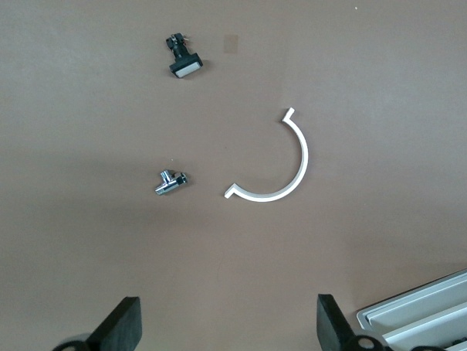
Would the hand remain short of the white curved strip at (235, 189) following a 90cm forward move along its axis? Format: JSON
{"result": false}
